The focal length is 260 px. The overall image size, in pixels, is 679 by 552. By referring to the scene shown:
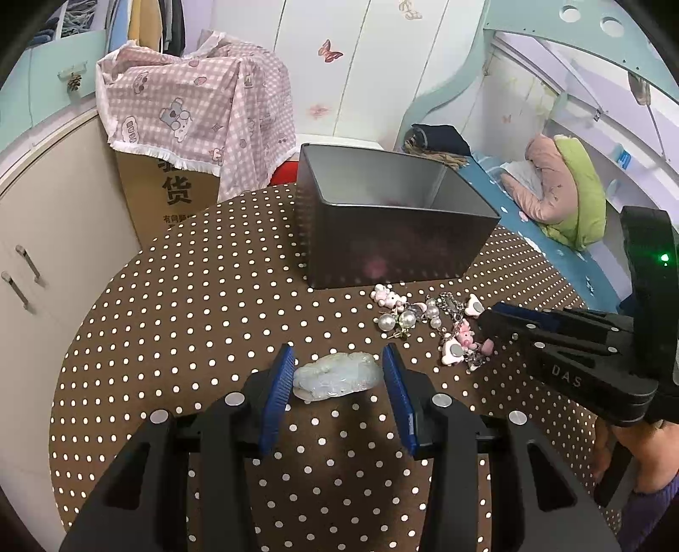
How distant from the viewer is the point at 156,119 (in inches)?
18.35

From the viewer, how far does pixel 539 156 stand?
105.2 cm

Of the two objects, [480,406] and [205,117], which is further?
[205,117]

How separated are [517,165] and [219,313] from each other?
66.77 inches

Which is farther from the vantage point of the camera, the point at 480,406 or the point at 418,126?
the point at 418,126

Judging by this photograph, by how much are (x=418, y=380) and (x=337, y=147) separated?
0.183m

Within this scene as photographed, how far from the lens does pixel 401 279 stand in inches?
7.83

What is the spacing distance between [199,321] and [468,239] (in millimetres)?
198

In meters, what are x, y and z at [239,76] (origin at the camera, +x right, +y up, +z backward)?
(-0.247, 0.508, -0.453)

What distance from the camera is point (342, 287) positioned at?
0.616 ft

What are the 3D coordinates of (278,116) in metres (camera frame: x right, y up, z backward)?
(-0.266, 0.716, -0.933)

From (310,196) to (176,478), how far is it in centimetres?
15.7

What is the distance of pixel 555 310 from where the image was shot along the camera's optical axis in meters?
0.157

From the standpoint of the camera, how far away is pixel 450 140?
1.182 m

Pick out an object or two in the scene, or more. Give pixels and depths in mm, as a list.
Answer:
- cardboard box (170, 200): 700 mm

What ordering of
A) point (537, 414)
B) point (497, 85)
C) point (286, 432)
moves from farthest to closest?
point (497, 85) → point (537, 414) → point (286, 432)

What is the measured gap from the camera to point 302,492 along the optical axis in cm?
9.8

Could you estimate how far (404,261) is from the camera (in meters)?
0.182
